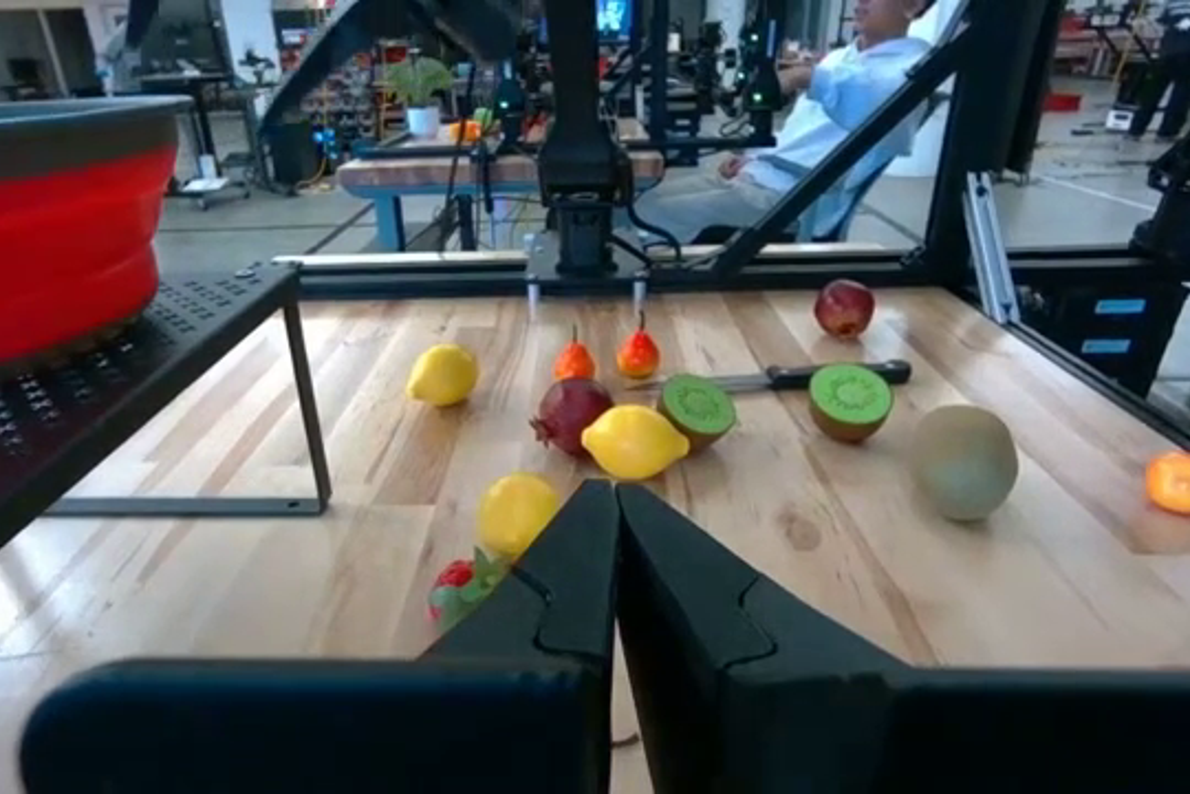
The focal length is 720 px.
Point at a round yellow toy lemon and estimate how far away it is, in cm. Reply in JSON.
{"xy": [631, 440], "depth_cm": 41.0}
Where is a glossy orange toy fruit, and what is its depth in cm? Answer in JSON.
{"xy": [1186, 484], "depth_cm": 36.6}
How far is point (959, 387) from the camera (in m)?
0.520
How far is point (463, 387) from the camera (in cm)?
51.7
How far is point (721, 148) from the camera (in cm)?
200.1
